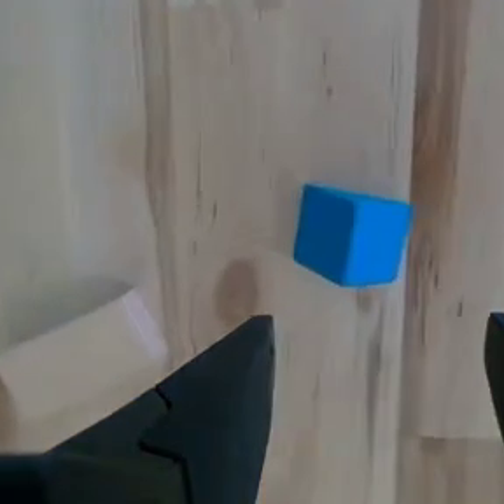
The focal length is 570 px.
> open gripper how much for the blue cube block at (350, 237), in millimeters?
39 millimeters or so.
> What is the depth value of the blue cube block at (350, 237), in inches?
7.6 inches.
